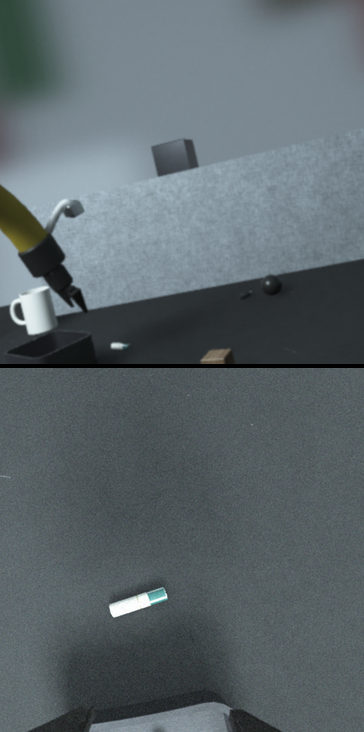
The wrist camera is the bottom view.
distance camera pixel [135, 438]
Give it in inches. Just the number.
11.9
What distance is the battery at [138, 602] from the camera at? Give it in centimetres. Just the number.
24.7
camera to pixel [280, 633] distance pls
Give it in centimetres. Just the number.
25.1
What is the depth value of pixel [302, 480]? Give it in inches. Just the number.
11.4
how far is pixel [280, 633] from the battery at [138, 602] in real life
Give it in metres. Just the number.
0.113
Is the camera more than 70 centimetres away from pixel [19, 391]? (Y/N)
N.
